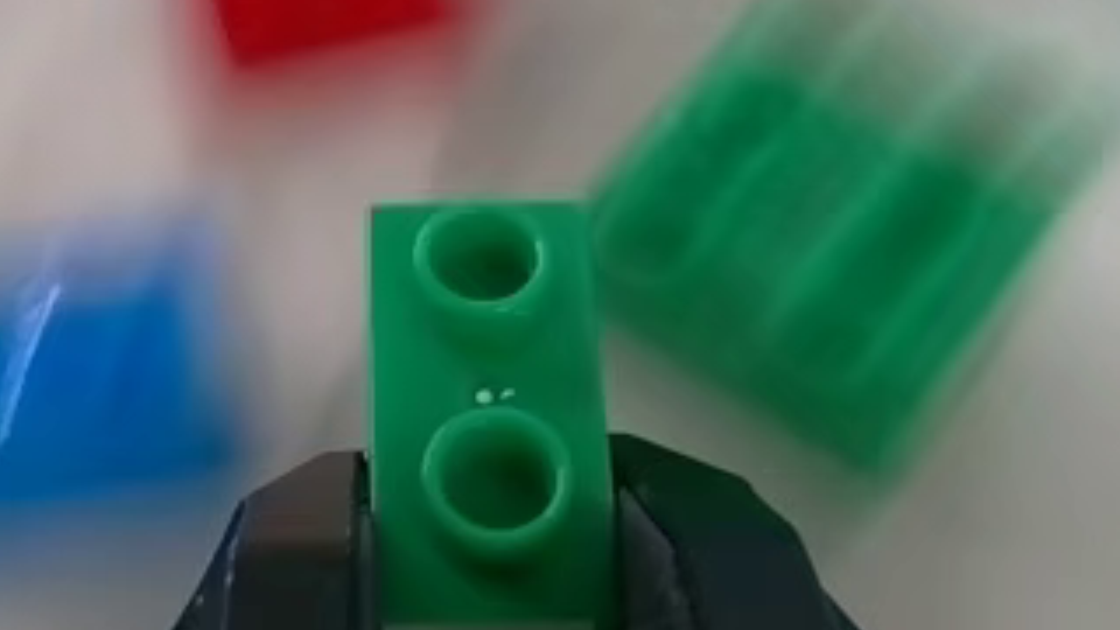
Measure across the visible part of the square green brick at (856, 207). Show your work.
Actual size ≈ 3.8 cm
Opposite edges: (679, 95), (1005, 301)
Size in pixels = √((1005 - 679)² + (301 - 95)²) = 386 px
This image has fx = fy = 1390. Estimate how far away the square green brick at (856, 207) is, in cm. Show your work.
Distance = focal length · actual size / size in pixels = 1390 · 3.8 / 386 = 13.7 cm
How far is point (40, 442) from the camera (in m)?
0.133
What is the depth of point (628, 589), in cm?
8.5
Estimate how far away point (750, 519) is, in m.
0.083
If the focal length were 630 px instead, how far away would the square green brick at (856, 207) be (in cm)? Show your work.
Distance = focal length · actual size / size in pixels = 630 · 3.8 / 386 = 6.2 cm
